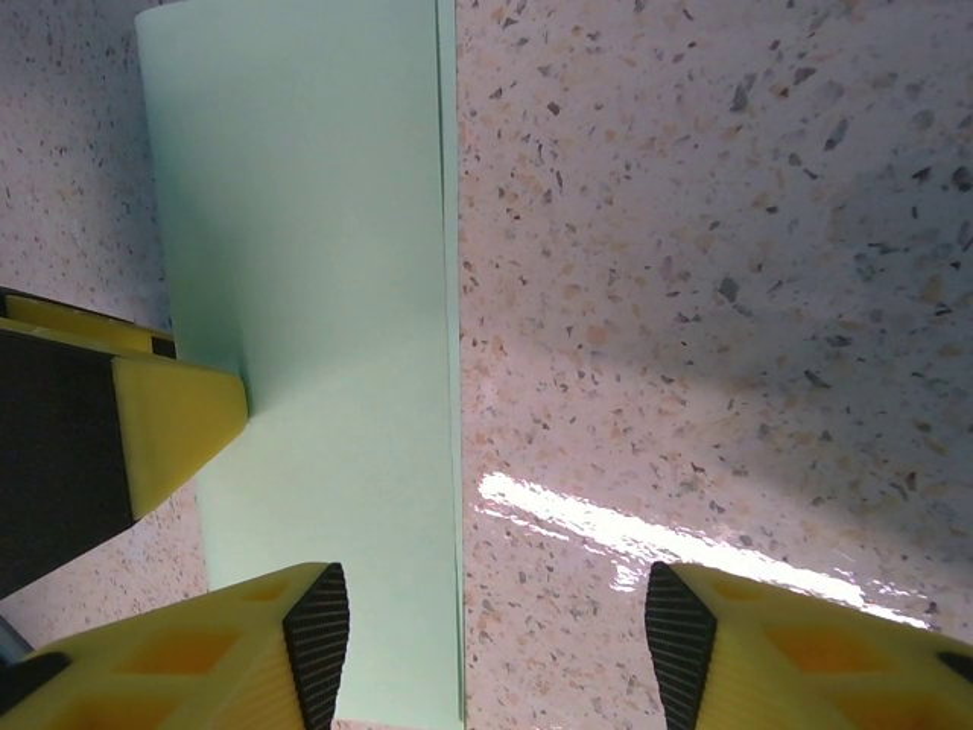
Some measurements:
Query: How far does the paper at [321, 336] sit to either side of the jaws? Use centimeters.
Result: Left 4.9 centimeters
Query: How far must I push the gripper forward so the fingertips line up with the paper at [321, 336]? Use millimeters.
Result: ~87 millimeters
